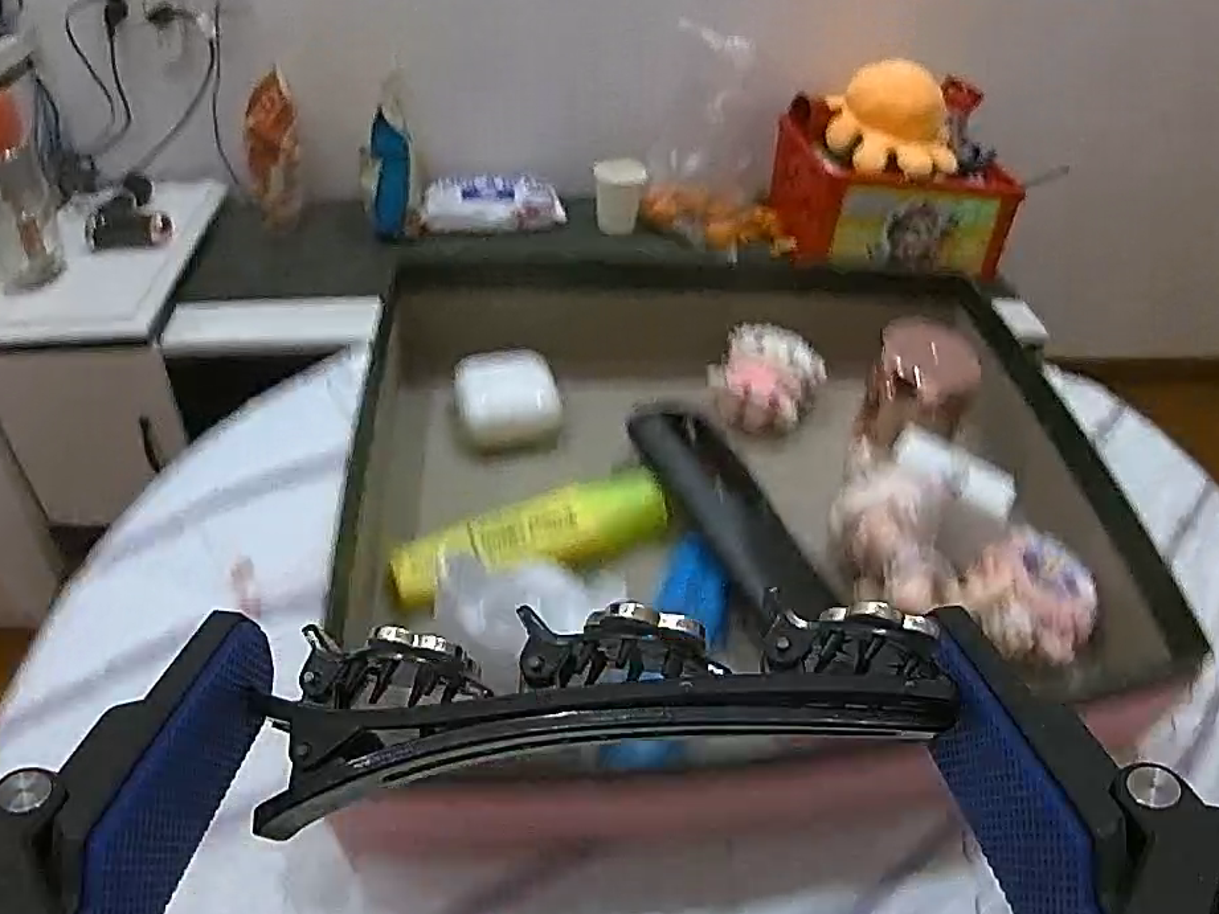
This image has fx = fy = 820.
Quick one: the white earbud case or the red toy box at pixel x=899, y=201, which is farther out from the camera? Reply in plain English.
Of the red toy box at pixel x=899, y=201 and the white earbud case, the one sitting further away is the red toy box.
width of the white earbud case (millimeters)? Reply in plain English.
The breadth of the white earbud case is about 44 mm.
how far apart the yellow highlighter at pixel x=528, y=532 and the pink box at pixel x=1117, y=525
Answer in millimeters. Reply in plain English.
The Euclidean distance from the yellow highlighter to the pink box at pixel x=1117, y=525 measures 223 mm.
Find the distance between the black remote at pixel x=727, y=505 and the red toy box at pixel x=899, y=201. Answer in millimeters. Reply in plain English.
The distance from the black remote to the red toy box at pixel x=899, y=201 is 867 mm.
From where this photo was taken, how far away is the black hair clip (millimeters)? Reply in plain English.
Seen from the camera, the black hair clip lies at a depth of 93 mm.
